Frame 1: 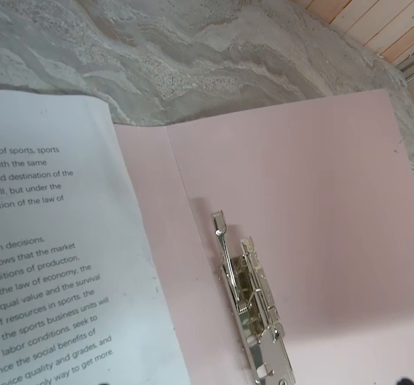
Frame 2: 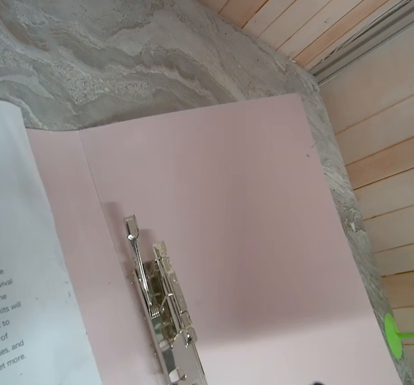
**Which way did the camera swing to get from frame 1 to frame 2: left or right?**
Right

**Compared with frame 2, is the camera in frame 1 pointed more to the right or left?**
Left

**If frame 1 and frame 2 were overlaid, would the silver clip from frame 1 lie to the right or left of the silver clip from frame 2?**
Right

